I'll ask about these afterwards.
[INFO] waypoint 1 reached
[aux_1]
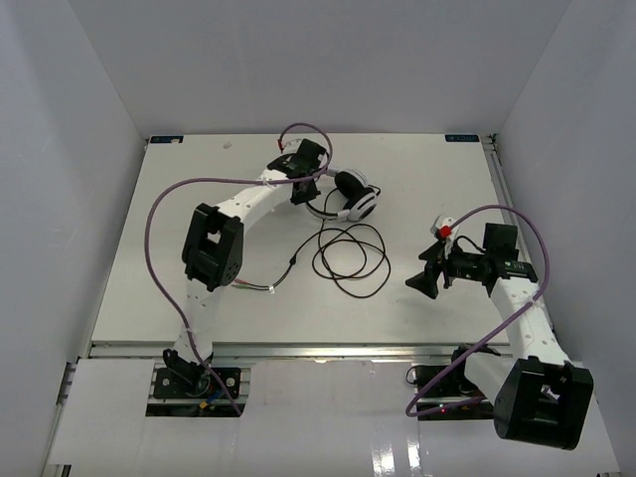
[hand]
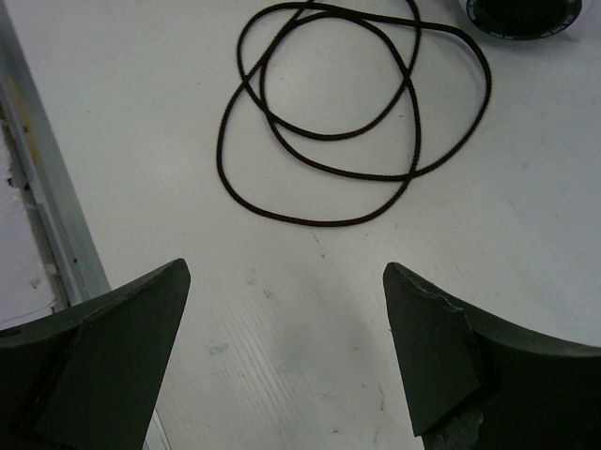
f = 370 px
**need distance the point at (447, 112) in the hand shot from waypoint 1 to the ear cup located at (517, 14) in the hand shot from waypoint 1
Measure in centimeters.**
About 8.9 centimeters

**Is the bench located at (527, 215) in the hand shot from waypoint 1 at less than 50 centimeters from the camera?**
Yes

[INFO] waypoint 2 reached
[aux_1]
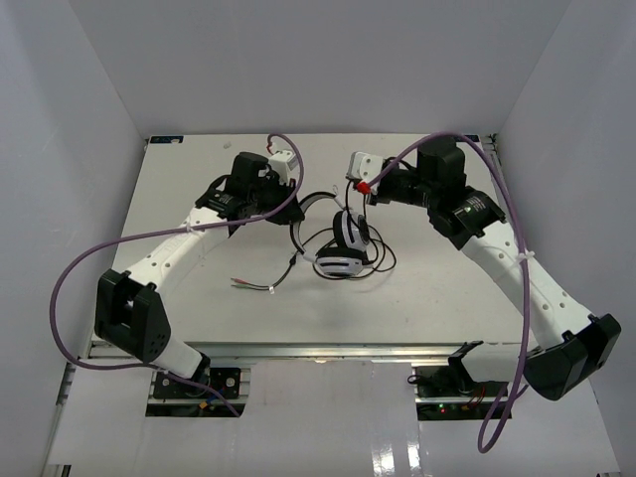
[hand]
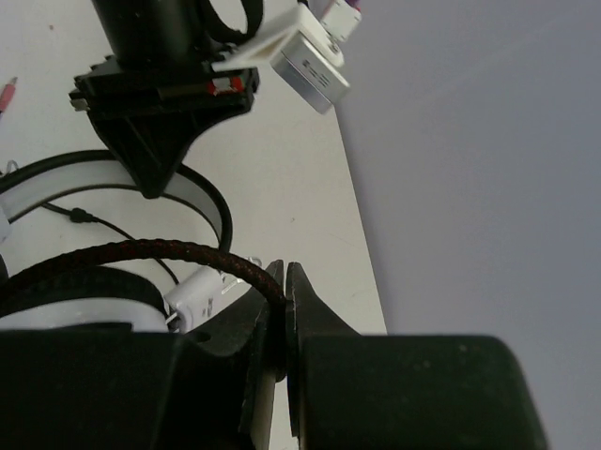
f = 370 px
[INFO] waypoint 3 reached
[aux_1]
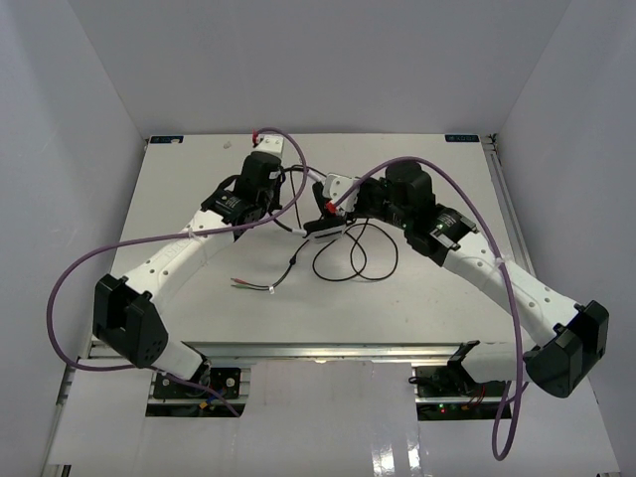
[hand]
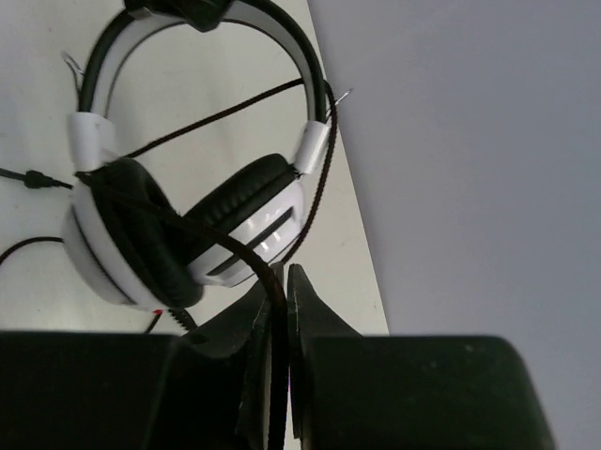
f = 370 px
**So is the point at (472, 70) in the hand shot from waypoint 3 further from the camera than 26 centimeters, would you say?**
Yes

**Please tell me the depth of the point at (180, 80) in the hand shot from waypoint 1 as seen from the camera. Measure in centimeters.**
About 31.8 centimeters

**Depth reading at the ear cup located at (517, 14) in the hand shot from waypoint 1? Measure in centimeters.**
About 27.3 centimeters

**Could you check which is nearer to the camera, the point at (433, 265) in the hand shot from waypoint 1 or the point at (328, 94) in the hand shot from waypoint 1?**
The point at (433, 265) in the hand shot from waypoint 1

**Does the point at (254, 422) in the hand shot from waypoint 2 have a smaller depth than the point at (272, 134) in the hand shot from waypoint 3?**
Yes

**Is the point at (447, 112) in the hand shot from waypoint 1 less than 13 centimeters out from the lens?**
No

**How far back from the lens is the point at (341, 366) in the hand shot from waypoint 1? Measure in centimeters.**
About 24.5 centimeters

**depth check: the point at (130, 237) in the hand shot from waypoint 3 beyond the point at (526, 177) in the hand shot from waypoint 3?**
No

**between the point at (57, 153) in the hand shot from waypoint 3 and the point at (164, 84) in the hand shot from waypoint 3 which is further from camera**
The point at (164, 84) in the hand shot from waypoint 3

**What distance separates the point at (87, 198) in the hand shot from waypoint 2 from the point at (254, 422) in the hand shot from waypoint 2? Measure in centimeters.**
About 43.9 centimeters

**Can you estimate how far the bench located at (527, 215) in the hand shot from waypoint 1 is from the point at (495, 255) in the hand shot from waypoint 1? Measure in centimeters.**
About 3.7 centimeters

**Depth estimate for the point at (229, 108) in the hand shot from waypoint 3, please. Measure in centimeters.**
About 51.0 centimeters

